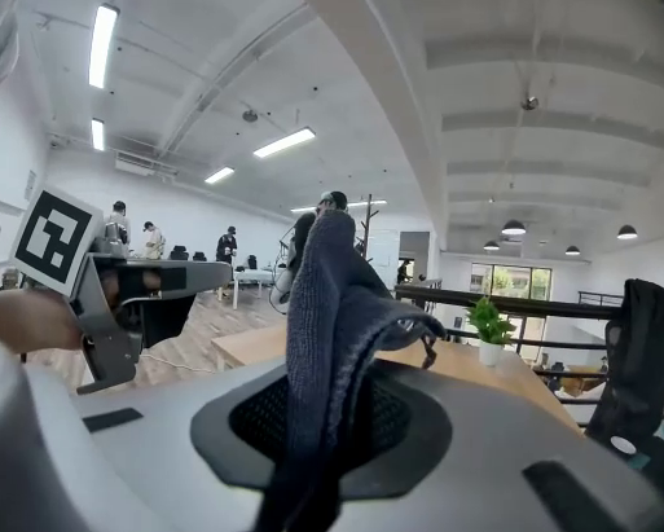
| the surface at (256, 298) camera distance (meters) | 4.92 |
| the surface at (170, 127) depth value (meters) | 2.65 |
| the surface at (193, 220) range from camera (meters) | 4.71 |
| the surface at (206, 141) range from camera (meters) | 3.47 |
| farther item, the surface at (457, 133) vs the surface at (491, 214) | surface at (491, 214) |
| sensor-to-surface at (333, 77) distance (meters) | 2.08 |
